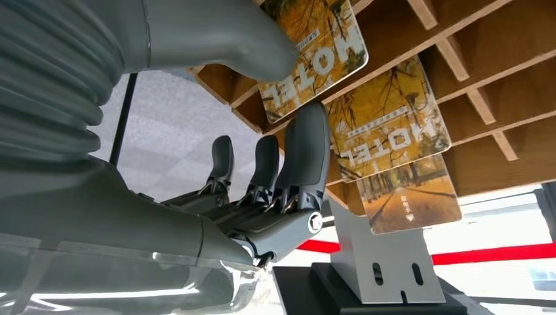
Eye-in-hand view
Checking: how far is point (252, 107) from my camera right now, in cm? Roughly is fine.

17 centimeters from the camera.

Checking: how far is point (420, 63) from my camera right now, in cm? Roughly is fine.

That's 13 centimeters.

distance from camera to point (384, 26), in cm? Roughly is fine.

Depth: 13 centimeters.

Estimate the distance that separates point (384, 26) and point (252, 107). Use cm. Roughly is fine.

The distance is about 8 centimeters.

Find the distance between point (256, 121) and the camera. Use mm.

It's 169 millimeters away.

